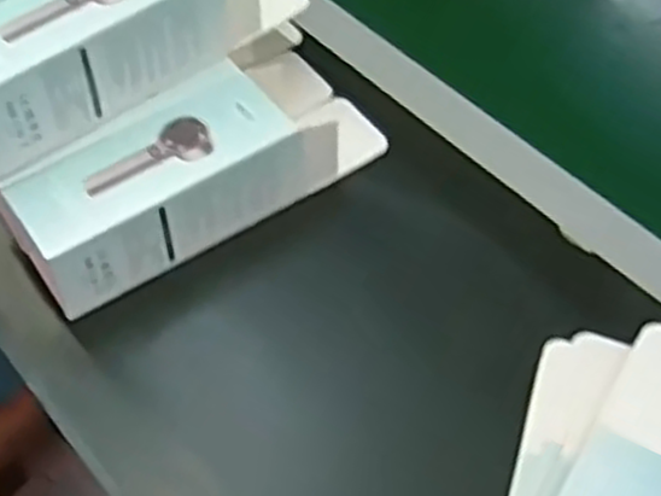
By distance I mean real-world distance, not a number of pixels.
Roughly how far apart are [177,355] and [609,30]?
453 mm

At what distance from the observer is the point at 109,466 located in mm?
453

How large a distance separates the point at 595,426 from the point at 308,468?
0.15 meters

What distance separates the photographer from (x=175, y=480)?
0.46 m

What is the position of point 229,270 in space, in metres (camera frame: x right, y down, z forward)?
(-0.061, 0.014, 0.523)

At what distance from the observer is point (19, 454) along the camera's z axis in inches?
43.36

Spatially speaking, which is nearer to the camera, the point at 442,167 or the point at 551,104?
the point at 442,167

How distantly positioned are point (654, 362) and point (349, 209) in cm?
19.6

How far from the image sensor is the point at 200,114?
0.51m

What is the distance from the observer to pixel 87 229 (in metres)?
0.46

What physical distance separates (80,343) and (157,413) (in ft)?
0.20

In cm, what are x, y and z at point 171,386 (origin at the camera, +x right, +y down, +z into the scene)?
(-8.9, 7.7, 48.5)

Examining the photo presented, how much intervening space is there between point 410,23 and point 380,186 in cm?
30.2

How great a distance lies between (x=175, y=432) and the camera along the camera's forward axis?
18.61 inches

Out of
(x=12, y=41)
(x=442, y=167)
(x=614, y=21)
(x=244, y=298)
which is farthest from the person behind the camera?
(x=614, y=21)

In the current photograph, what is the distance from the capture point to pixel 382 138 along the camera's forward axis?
0.58m

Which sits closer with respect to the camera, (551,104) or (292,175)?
(292,175)

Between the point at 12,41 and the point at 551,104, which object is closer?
the point at 12,41

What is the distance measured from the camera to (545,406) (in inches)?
18.32

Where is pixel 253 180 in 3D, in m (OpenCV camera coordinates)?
(-0.045, -0.039, 0.515)

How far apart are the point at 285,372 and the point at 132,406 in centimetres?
8.7

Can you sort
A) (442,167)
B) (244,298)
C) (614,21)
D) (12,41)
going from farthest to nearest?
(614,21) > (442,167) > (244,298) > (12,41)

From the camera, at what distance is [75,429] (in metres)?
0.46
